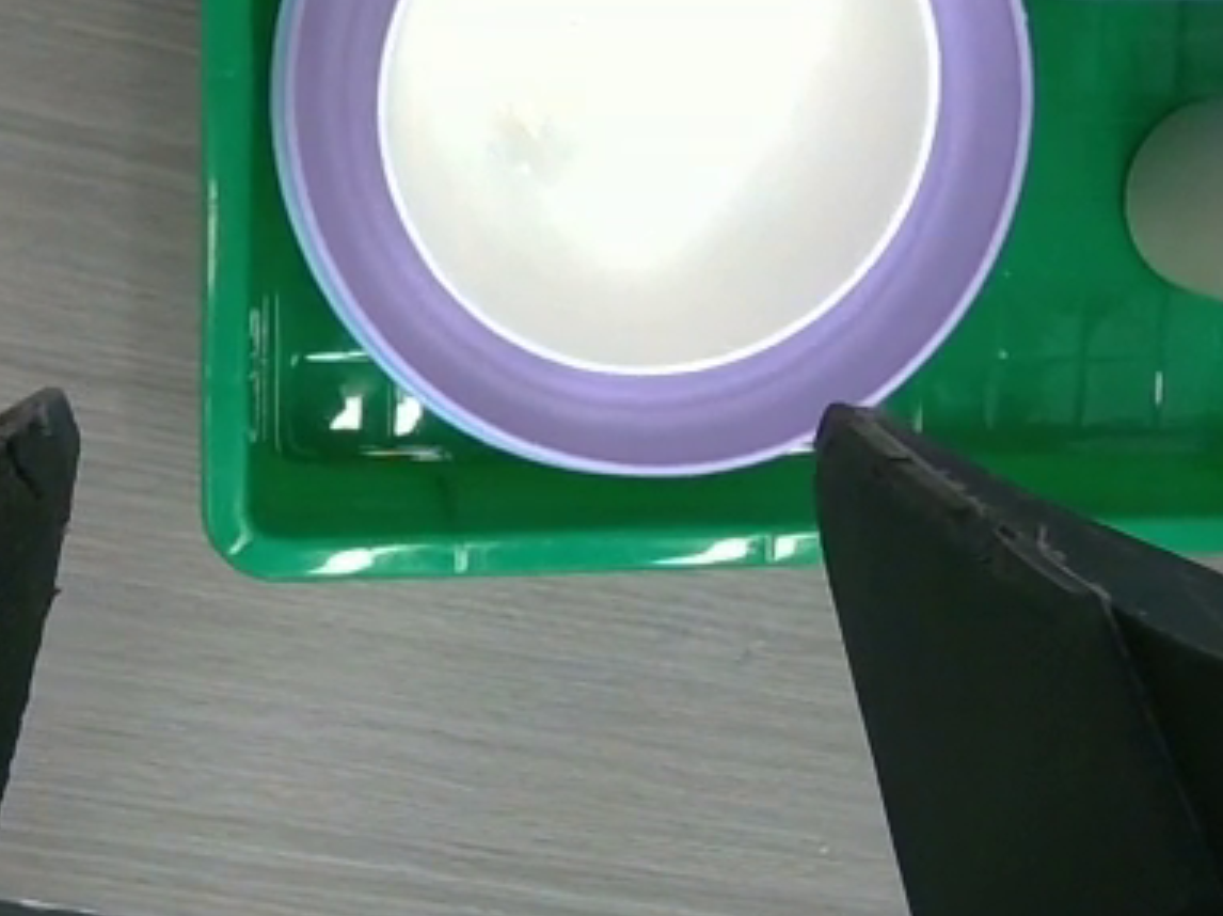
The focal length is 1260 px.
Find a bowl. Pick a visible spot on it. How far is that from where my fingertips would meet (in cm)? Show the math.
Where the fingertips would meet: at (458, 430), depth ≈ 14.9 cm
Bowl: at (661, 94), depth ≈ 35.4 cm
Forward = object depth − fingertip depth = 35.4 − 14.9 = 20.5 cm
Right of the fingertips ≈ 5.2 cm
Down from the fingertips ≈ -6.9 cm
Distance = √(forward² + right² + down²) = √(20.5² + 5.2² + (-6.9)²) = 22.2 cm
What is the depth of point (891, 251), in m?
0.35
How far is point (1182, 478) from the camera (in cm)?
37.8
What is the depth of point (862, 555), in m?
0.13
